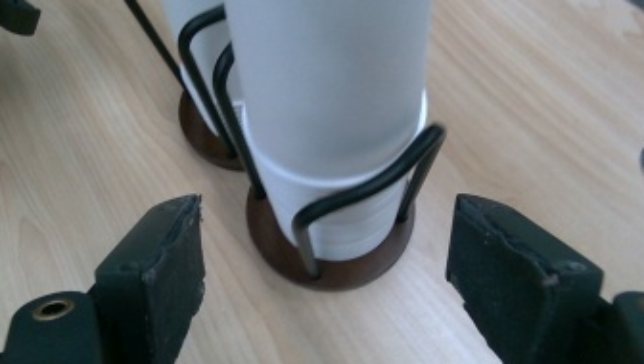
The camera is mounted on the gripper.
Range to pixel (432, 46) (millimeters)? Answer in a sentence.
It's about 334 millimetres away.
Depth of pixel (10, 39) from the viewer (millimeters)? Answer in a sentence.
That's 367 millimetres.
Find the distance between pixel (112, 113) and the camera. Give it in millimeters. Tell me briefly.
324 millimetres, roughly.
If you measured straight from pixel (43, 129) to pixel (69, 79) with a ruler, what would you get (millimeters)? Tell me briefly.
Close to 50 millimetres.
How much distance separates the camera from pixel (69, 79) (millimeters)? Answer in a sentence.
The depth is 342 millimetres.
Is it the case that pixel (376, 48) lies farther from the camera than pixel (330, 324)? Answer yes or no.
no
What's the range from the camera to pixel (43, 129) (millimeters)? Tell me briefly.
321 millimetres.
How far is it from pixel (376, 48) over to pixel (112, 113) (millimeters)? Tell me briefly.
Estimated: 270 millimetres.
